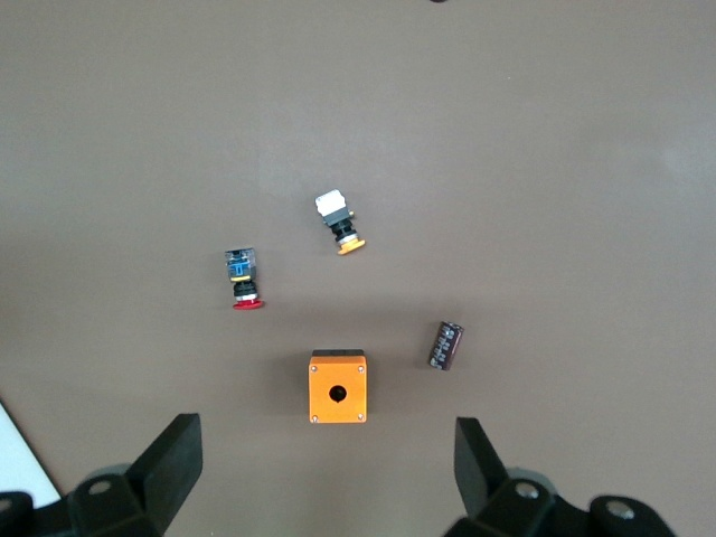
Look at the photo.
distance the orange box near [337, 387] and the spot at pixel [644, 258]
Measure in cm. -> 46.0 centimetres
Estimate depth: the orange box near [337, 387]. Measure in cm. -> 55.5 centimetres
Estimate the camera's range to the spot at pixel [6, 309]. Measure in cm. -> 57.6 centimetres
